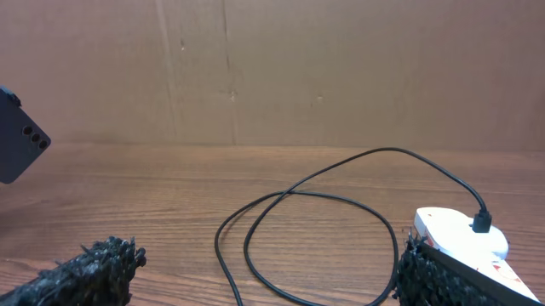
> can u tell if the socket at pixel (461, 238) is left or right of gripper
Right
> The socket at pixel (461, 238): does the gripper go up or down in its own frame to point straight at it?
Down
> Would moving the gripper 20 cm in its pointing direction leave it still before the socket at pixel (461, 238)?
No
